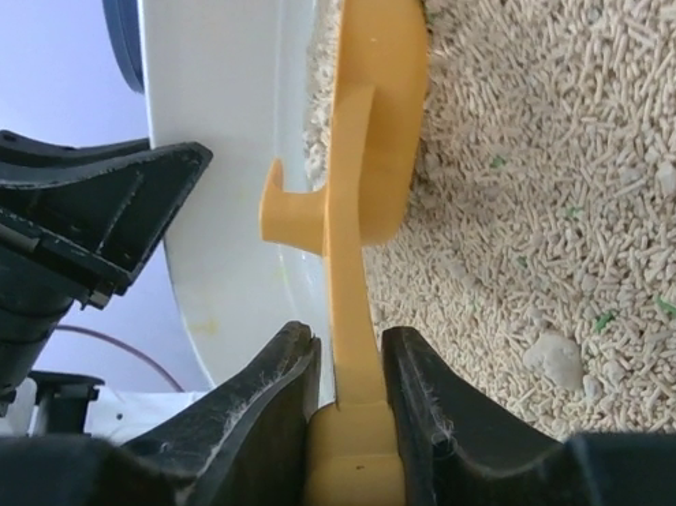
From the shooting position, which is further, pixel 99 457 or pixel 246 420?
pixel 246 420

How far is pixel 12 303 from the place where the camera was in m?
0.334

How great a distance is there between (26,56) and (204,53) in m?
0.653

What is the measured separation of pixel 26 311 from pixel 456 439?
0.325 meters

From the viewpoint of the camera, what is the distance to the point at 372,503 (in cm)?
8.9

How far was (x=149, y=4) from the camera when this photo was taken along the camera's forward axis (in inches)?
10.82

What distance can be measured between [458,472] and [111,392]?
63.8 cm

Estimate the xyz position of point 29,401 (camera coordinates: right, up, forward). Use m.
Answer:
(-0.309, -0.150, 0.602)

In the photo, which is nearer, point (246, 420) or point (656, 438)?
point (656, 438)

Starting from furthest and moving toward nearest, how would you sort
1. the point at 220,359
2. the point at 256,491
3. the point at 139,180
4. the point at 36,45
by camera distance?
the point at 36,45
the point at 220,359
the point at 139,180
the point at 256,491

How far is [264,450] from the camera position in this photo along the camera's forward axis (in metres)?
0.075

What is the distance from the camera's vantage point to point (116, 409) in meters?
0.617

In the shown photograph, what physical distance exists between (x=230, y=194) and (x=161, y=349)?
2.020 feet

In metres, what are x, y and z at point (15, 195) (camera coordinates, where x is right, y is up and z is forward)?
(-0.162, 0.029, 0.304)

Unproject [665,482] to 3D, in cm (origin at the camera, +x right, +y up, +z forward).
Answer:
(1.8, -1.2, 3.1)

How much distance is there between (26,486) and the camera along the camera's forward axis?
0.104 ft

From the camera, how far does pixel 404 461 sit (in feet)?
0.313

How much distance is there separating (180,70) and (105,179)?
0.069 m

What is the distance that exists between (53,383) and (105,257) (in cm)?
38.0

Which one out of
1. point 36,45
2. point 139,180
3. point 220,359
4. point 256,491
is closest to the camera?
point 256,491

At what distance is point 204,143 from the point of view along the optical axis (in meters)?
0.322

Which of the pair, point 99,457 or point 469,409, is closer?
point 99,457

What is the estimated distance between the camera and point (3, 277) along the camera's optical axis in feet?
1.066
